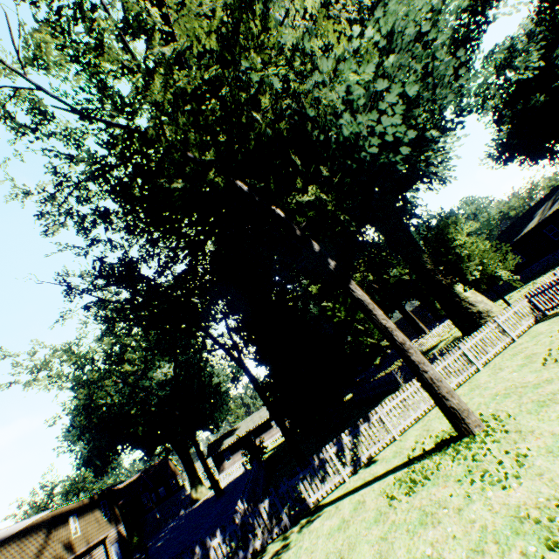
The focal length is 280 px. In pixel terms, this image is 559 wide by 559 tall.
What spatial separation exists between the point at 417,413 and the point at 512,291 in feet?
104

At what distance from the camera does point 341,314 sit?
52.3 meters

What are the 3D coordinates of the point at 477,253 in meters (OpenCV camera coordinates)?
(12.14, -1.58, 17.16)

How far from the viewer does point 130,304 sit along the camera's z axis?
57.1 ft

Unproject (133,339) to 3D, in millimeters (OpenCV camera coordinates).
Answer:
(-15638, 6395, 29875)

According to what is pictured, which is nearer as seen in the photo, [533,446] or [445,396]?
[533,446]

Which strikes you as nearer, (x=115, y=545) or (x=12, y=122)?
(x=12, y=122)

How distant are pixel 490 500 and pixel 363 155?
1335 cm

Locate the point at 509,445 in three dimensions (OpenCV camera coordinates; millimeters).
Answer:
(4947, 3558, 6008)

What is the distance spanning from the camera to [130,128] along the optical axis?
32.4 feet

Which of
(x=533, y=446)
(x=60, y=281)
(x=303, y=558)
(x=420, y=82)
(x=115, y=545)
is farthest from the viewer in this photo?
(x=115, y=545)

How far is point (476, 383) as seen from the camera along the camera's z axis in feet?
36.4

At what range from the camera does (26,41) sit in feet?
30.4

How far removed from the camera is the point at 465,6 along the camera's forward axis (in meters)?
25.3

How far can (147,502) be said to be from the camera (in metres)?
48.1

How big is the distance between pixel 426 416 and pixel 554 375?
16.1 ft

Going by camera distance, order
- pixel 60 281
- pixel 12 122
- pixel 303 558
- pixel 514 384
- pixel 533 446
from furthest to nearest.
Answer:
1. pixel 60 281
2. pixel 12 122
3. pixel 514 384
4. pixel 303 558
5. pixel 533 446

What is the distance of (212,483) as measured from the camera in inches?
1208

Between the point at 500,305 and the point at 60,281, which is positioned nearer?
the point at 60,281

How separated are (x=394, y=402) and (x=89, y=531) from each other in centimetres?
3026

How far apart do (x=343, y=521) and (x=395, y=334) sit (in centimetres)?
531

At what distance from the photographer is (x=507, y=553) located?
150 inches

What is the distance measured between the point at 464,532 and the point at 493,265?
59.0ft
